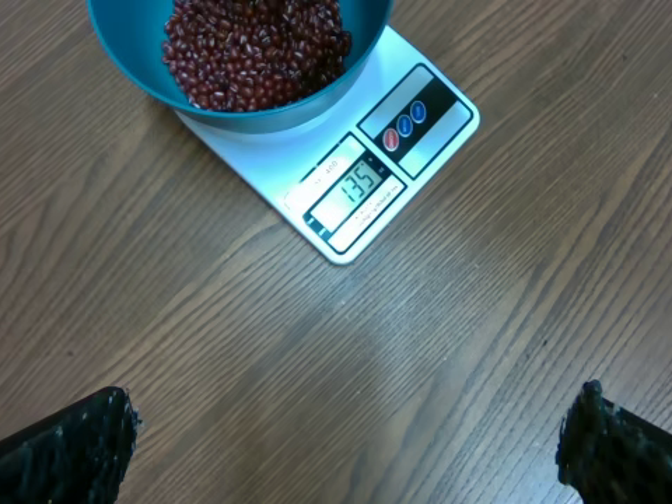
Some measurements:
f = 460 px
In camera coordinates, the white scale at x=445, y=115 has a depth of 320 mm.
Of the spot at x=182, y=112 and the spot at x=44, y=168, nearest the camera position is the spot at x=182, y=112.
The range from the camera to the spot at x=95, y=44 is 354 mm.
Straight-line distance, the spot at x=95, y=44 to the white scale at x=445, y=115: 271 mm.
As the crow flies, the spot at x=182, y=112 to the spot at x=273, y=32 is 93 mm.
